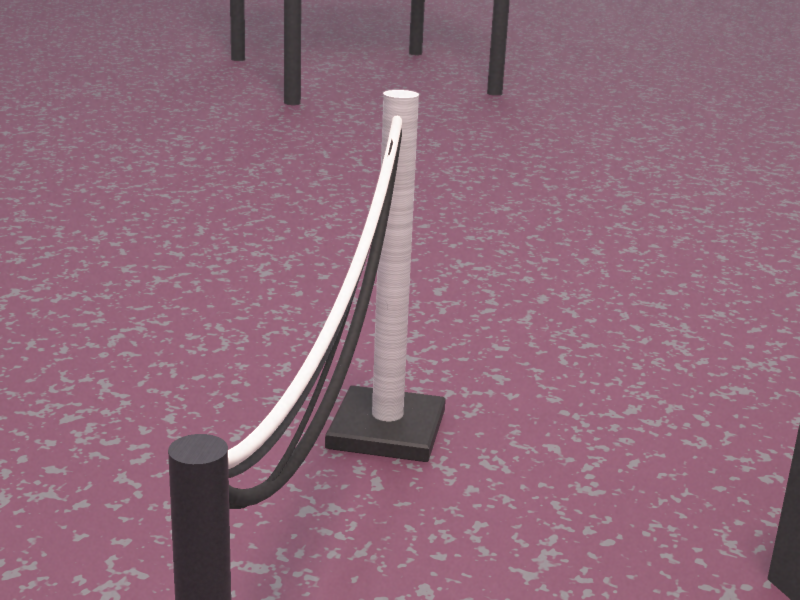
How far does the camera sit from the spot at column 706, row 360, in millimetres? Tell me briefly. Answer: Approximately 1018 mm.
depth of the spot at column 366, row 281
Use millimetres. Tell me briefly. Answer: 723 mm or so.
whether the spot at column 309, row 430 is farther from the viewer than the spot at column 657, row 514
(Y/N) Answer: N
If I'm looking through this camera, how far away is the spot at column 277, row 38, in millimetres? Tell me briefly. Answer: Approximately 2438 mm.
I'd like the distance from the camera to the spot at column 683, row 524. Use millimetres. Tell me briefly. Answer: Its depth is about 772 mm.
